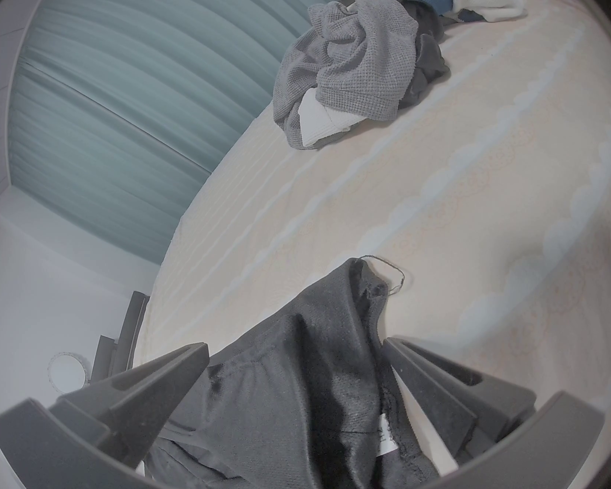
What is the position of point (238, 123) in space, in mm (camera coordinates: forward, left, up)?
(1219, 481, 890)

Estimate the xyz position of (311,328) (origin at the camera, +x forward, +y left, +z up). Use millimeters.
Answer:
(121, -4, -56)

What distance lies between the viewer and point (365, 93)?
0.14 m

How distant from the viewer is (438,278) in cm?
9.0

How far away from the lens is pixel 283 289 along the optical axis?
0.17 meters

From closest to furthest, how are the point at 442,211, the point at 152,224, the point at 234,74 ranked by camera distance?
the point at 442,211 < the point at 234,74 < the point at 152,224

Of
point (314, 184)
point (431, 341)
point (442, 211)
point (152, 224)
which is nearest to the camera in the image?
point (431, 341)

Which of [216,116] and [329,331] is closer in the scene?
[329,331]

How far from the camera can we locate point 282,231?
21.0 cm

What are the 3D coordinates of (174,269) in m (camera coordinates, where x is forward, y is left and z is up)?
(0.630, 0.497, -0.092)

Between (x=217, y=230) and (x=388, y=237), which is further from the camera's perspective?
(x=217, y=230)

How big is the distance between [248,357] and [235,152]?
2.848 ft

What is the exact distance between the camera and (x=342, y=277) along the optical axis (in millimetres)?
110

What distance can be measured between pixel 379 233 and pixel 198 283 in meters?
0.35

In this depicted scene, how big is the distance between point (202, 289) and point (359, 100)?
1.170ft

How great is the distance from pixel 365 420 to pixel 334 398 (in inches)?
0.84

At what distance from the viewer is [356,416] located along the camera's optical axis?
77 mm

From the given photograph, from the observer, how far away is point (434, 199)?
0.11m

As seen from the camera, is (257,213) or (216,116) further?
(216,116)

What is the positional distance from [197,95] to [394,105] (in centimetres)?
149.3

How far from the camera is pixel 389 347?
84mm

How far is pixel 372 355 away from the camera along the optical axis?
3.55 inches

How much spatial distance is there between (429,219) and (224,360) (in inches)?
8.26
